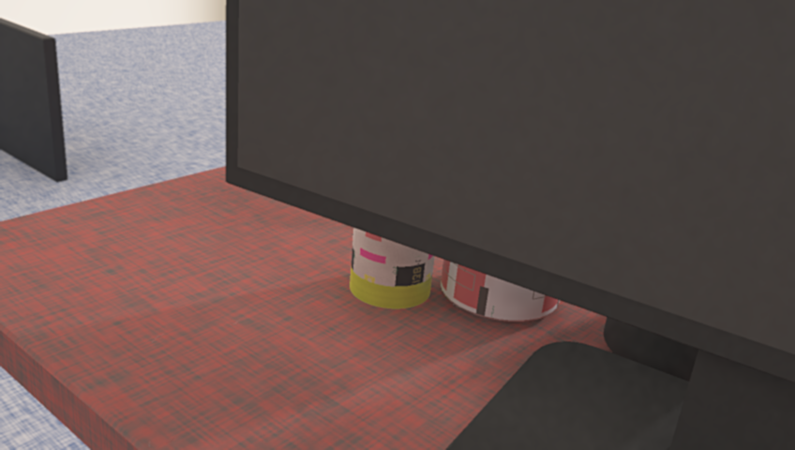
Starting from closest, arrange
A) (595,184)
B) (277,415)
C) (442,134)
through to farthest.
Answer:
(595,184)
(442,134)
(277,415)

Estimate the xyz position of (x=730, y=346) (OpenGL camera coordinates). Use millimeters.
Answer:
(125, -46, -290)

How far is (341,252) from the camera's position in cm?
51.9

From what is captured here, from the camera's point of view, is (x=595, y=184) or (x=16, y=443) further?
(x=16, y=443)

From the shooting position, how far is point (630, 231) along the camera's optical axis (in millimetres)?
297

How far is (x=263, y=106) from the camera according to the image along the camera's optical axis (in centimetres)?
37.9

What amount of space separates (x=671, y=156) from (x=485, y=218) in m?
0.083

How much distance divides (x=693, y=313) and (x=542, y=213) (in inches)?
2.73

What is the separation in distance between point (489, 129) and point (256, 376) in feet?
0.562

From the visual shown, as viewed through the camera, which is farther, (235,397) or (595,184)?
(235,397)

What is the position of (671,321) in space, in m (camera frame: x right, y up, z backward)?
(0.107, -0.037, -0.300)

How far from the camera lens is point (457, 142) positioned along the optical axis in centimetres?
32.7

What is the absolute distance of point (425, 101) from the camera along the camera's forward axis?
32.9 centimetres

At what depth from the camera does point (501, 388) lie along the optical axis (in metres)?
0.379

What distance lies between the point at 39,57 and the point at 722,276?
259.2 cm

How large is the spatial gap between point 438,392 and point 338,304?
0.097 meters

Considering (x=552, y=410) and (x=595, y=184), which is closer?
(x=595, y=184)

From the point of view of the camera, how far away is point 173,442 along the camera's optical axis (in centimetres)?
33.5

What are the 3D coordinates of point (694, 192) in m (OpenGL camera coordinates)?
(0.108, 0.012, -0.280)

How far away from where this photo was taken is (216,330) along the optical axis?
419mm

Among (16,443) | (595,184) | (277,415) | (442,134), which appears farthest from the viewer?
(16,443)

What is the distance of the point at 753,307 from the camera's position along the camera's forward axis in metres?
0.281

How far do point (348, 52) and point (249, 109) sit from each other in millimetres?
69
